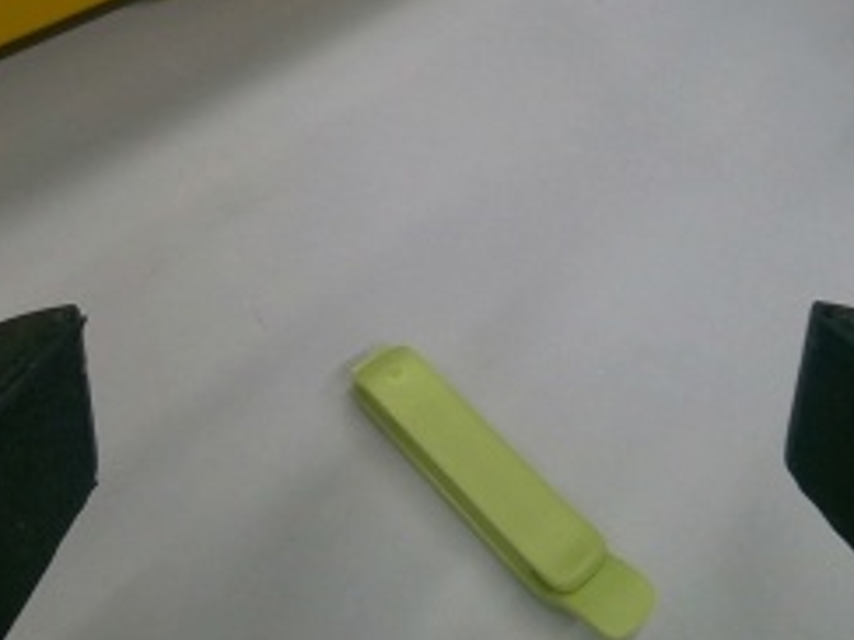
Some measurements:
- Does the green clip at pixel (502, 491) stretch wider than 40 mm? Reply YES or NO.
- NO
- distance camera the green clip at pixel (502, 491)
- The depth is 135 mm.
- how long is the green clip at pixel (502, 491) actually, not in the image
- Roughly 67 mm.
